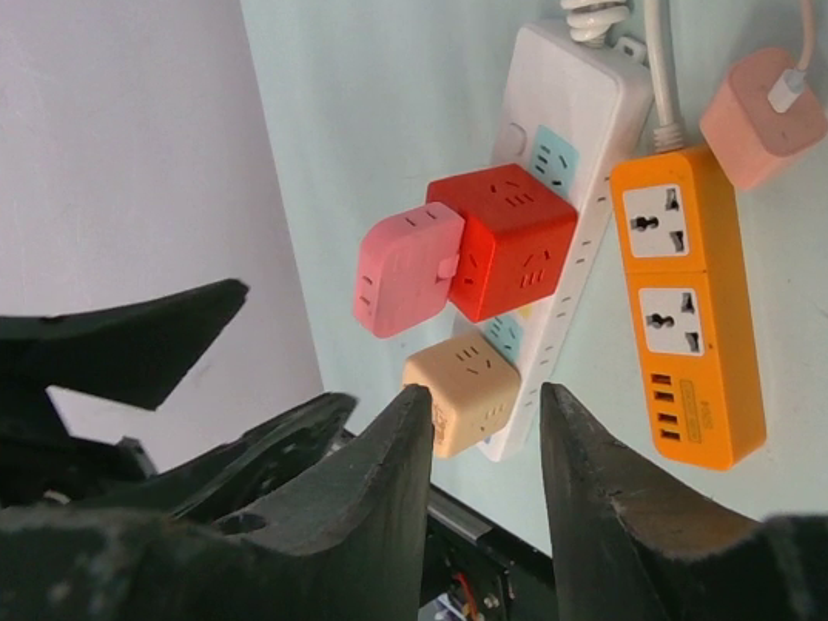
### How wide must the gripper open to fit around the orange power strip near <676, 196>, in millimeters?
56 mm.

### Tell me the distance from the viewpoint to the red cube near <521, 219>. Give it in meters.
0.338 m.

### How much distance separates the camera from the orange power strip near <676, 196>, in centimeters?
30.5 cm.

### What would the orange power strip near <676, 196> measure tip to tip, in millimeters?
157 mm.

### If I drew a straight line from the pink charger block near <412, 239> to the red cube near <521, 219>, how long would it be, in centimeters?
6.1 cm.

